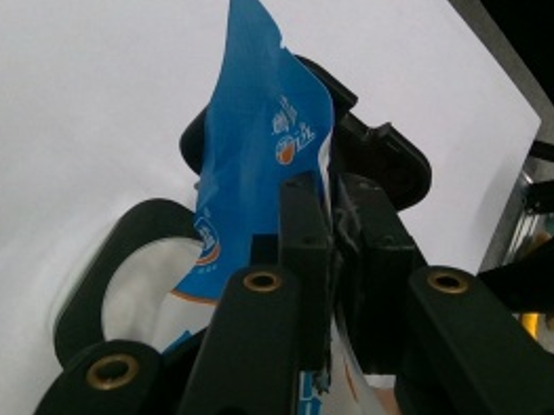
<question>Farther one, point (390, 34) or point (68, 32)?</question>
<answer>point (390, 34)</answer>
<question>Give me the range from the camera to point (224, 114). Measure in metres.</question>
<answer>approximately 0.14 m</answer>
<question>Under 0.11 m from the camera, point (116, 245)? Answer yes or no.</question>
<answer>no</answer>
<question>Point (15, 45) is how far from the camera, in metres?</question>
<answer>approximately 0.24 m</answer>
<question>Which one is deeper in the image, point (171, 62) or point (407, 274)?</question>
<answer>point (171, 62)</answer>
